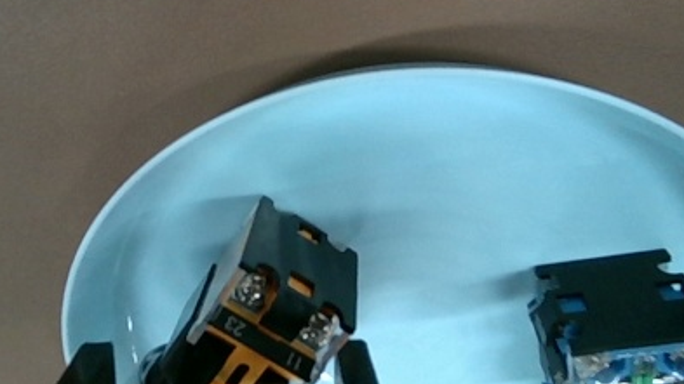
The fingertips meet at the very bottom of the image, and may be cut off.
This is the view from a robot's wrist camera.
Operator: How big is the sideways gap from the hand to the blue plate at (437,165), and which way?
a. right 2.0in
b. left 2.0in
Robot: a.
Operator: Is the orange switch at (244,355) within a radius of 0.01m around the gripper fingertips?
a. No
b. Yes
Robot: a.
